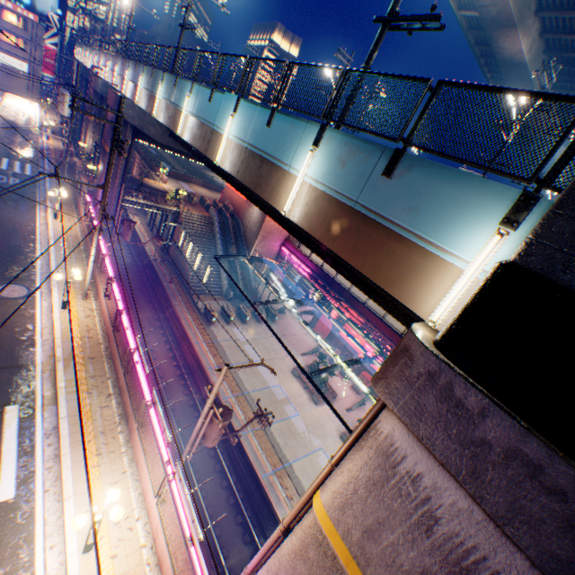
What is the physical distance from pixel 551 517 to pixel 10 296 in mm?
19460

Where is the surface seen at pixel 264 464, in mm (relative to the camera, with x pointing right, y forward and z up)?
(-1458, 18297, -11293)

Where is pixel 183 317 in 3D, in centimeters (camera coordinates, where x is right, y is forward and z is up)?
(-989, 2741, -287)

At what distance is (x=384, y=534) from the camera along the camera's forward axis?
196 inches

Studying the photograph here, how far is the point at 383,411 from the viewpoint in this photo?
208 inches

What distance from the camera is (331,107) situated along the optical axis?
7.16 m

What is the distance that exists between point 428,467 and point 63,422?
11.4 m

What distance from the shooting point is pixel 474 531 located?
4020 mm

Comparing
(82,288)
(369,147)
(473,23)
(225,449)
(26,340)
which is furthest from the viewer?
(473,23)

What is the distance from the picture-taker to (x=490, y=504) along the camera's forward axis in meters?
3.84

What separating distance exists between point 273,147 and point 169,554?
11.6 m

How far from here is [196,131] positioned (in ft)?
43.7

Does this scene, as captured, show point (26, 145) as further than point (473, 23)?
Yes

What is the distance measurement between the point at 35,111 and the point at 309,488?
6586cm

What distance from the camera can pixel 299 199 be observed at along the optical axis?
804 cm

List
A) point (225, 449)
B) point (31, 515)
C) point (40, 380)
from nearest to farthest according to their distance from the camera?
point (31, 515) < point (40, 380) < point (225, 449)

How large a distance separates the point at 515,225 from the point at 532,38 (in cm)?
2473

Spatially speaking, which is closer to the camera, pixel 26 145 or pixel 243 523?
pixel 243 523

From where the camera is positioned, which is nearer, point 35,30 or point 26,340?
point 26,340

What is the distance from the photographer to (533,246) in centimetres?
381

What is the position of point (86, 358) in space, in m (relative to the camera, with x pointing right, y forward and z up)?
(-8.63, 12.36, -3.07)

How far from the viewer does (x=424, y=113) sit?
5457mm

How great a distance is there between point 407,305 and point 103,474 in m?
10.5
